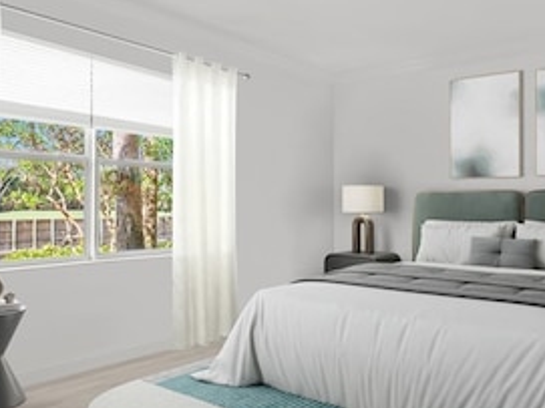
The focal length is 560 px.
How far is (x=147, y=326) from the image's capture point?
430 cm

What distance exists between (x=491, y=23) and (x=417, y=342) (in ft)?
9.13

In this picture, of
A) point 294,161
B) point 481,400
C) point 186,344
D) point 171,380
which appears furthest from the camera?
point 294,161

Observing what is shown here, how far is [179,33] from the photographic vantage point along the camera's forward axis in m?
4.47

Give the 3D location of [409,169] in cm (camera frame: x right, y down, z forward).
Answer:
(138, -34, 544)

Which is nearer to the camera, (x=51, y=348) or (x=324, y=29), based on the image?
(x=51, y=348)

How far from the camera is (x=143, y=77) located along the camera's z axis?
172 inches

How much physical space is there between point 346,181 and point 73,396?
3502mm

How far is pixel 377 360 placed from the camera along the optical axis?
2772 mm

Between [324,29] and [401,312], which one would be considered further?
[324,29]

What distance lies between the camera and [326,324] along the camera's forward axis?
299cm

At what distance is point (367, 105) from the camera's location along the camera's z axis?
5.77m

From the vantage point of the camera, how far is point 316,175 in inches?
230

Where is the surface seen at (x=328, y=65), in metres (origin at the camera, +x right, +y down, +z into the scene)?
(0.60, -1.41, 5.60)

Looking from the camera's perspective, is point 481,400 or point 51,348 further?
point 51,348

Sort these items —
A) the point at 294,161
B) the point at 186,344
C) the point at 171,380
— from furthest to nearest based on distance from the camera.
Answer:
the point at 294,161 > the point at 186,344 > the point at 171,380

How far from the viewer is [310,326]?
3054mm

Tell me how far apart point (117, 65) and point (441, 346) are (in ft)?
9.90

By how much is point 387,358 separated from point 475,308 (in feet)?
1.63

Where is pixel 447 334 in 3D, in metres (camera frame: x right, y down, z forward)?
(0.82, 0.60, 2.53)

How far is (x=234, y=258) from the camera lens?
4721 mm

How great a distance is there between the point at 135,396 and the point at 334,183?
3.38m

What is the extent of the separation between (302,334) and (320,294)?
0.79 ft
